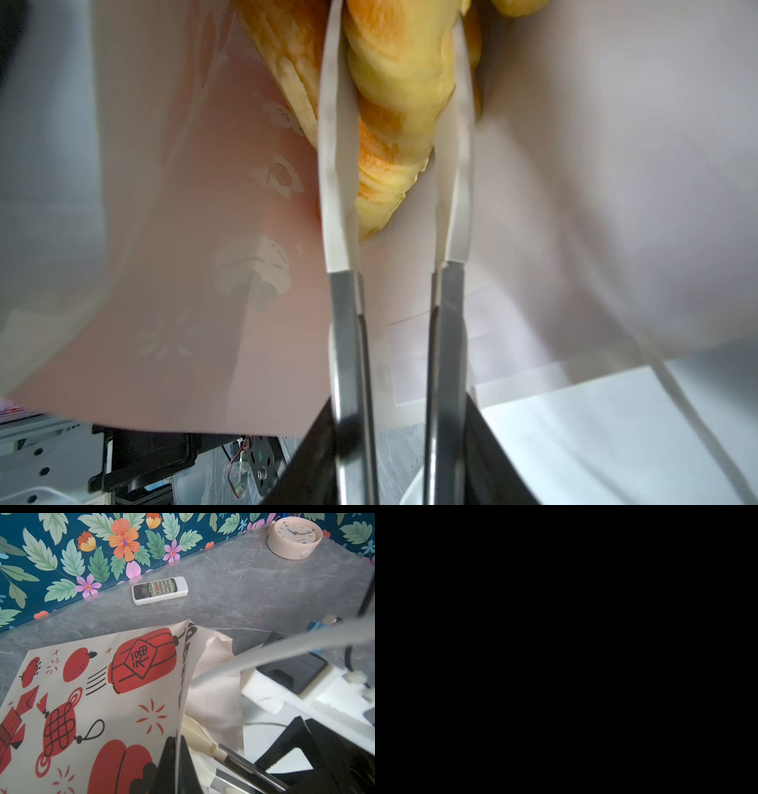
Which is more close to camera, the cream round clock at pixel (x=294, y=535) or the white remote control at pixel (x=159, y=590)?
A: the cream round clock
B: the white remote control
B: the white remote control
What's the z-distance of the surface at (x=99, y=706) from the camera?
A: 1.5 in
B: 10.9 in
C: 5.7 in
D: 2.9 in
C: 5.7 in
Where along the depth axis is the surface at (x=23, y=620), counting from the camera?
A: 13.9 in
B: 22.2 in
C: 8.7 in
D: 5.4 in
A: 13.9 in
How far into the scene is the surface at (x=236, y=608), counting from the camera?
A: 9.1 in
B: 14.8 in
C: 3.4 in
D: 5.5 in
B: 14.8 in
please estimate depth for the surface at (x=53, y=570)
A: 7.4 in
B: 12.6 in
B: 12.6 in
Calculate the distance from the surface at (x=236, y=608) to the cream round clock at pixel (x=294, y=535).
A: 43.4 in
B: 10.9 in
C: 21.8 in
B: 10.9 in
